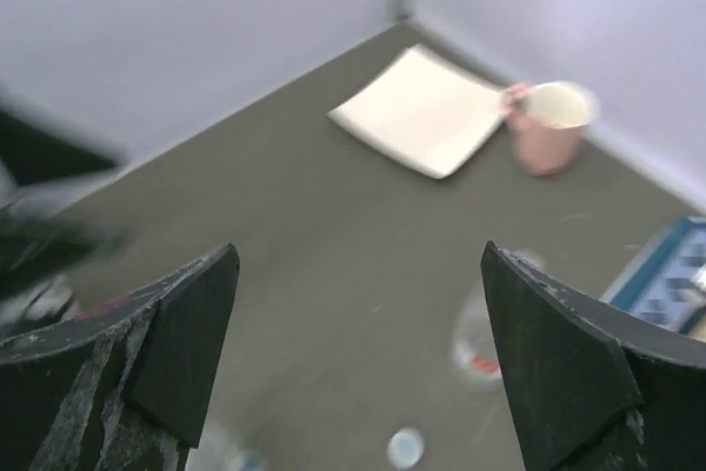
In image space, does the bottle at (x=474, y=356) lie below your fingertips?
Yes.
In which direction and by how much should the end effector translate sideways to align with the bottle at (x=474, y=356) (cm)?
9.7 centimetres to the right.
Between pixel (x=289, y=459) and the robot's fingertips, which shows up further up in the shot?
The robot's fingertips.
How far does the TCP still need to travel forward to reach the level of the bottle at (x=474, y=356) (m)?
0.073 metres.
